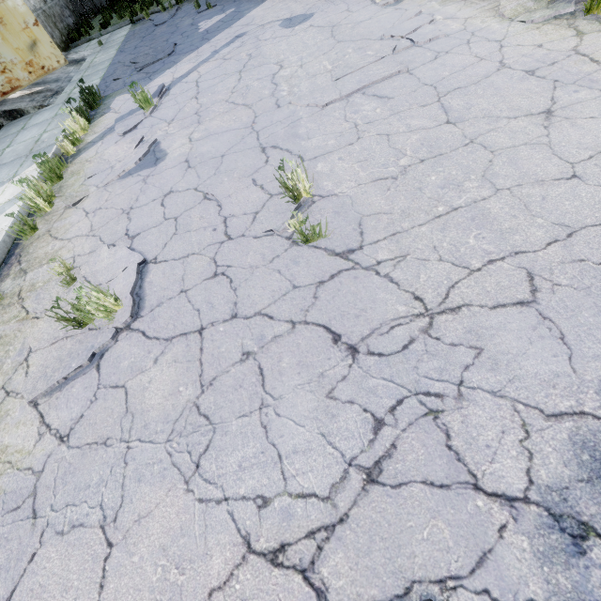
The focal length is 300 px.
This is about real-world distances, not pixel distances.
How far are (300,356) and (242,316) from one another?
0.66m

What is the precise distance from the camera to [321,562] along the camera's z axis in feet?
5.15

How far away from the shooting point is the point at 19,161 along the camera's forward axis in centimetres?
650

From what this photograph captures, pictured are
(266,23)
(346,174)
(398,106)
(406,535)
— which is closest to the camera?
(406,535)

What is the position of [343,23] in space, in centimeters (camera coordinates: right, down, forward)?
(87, -565, 614)

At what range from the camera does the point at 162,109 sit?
6.02 m

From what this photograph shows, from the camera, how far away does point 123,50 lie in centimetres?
1031

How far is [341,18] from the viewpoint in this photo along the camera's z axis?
637 centimetres

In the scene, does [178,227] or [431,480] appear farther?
[178,227]

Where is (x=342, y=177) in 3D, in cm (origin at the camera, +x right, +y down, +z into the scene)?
(46, -137, 334)

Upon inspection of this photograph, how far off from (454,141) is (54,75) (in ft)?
44.0

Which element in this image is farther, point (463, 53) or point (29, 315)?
point (463, 53)

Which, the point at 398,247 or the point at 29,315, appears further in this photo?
the point at 29,315

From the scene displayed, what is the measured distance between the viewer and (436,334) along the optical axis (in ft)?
6.84

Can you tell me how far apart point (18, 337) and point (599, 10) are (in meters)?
8.00

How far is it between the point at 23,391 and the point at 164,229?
2100 millimetres

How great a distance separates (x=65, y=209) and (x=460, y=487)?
19.4 feet

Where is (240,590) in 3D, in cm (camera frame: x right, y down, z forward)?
(-32, 153, 159)

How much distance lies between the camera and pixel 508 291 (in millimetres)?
2127

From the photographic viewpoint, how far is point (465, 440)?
1.71 meters

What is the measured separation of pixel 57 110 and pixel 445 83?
9.64 meters

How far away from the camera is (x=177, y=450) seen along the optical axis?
2094 millimetres

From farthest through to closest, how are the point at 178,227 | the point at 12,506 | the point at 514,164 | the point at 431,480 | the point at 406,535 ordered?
the point at 178,227
the point at 514,164
the point at 12,506
the point at 431,480
the point at 406,535
